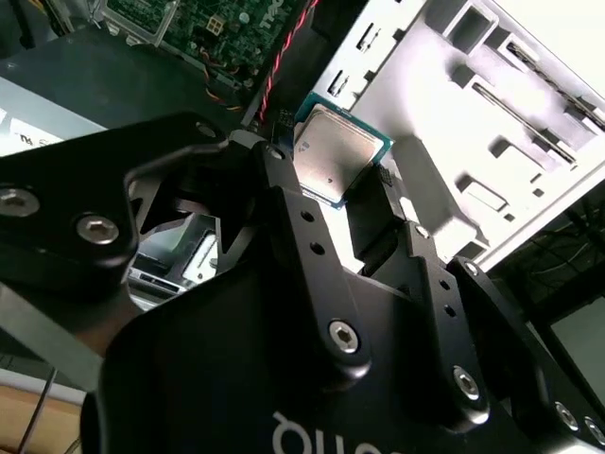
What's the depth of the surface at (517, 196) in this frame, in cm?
40.4 cm.
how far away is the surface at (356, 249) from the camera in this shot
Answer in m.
0.144 m.
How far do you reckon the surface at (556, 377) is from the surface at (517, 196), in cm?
35.8 cm.
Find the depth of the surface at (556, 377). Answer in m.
0.097 m.
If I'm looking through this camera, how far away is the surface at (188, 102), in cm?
27.0 cm.
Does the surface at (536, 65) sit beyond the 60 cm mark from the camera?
No.
